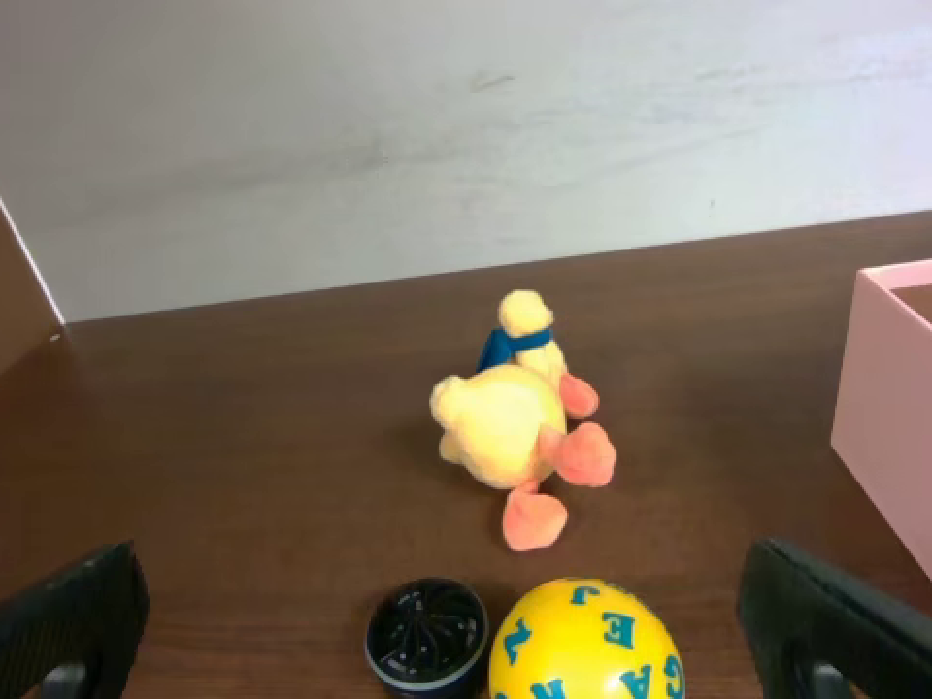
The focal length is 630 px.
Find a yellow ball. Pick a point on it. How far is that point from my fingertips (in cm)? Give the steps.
Where the fingertips would meet: at (440, 574), depth ≈ 9.5 cm
Yellow ball: at (585, 647), depth ≈ 20.8 cm
Forward = object depth - fingertip depth = 20.8 - 9.5 = 11.3 cm
Right of the fingertips ≈ 4.7 cm
Down from the fingertips ≈ 6.4 cm
Distance = sqrt(forward^2 + right^2 + down^2) = sqrt(11.3^2 + 4.7^2 + 6.4^2) = 13.8 cm
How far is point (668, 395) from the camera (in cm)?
40.1
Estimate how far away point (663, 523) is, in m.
0.313
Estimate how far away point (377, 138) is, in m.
0.584
